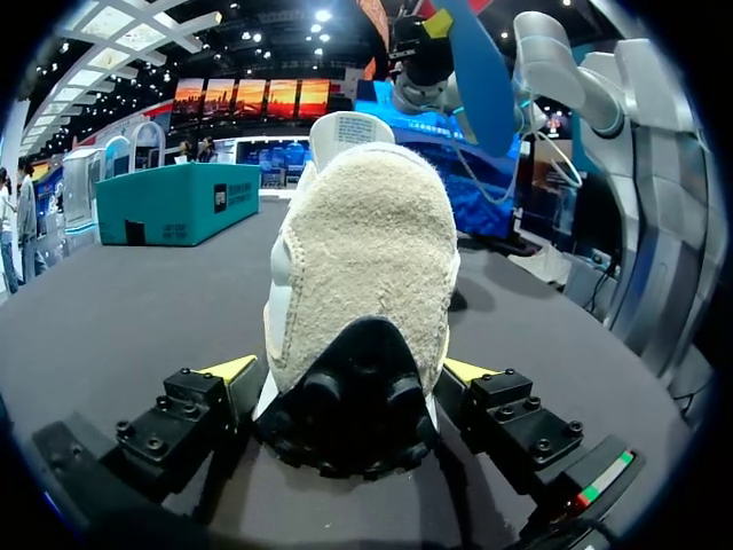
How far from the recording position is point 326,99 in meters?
4.955

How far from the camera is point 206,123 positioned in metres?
4.404

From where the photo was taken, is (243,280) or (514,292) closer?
(243,280)

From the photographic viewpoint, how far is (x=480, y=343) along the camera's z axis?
0.180m

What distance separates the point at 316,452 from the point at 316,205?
0.248ft

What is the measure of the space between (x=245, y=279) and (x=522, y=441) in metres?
0.274

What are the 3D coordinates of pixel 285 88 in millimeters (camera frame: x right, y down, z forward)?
(-1861, -4718, 4627)

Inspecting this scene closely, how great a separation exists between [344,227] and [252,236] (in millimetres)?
404

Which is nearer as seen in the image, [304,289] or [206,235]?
[304,289]

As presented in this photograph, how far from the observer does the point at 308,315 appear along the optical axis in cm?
6.2

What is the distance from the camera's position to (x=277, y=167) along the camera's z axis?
17.737ft

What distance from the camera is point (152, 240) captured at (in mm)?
315

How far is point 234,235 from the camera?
0.410m

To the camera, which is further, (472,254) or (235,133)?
(235,133)

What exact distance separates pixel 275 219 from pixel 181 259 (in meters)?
0.323

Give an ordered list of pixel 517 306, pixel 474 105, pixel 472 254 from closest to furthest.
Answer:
pixel 474 105 < pixel 517 306 < pixel 472 254

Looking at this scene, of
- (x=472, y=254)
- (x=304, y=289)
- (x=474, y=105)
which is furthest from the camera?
(x=472, y=254)

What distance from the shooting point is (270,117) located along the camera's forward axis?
4870 millimetres

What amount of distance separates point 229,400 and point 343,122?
18.9cm

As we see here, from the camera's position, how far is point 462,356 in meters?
0.163

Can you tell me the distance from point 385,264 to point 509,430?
5.9cm

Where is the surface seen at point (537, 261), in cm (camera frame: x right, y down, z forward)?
(152.7, -10.7, 166.1)

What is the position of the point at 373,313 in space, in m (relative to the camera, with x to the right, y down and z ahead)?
(0.004, 0.010, 0.061)
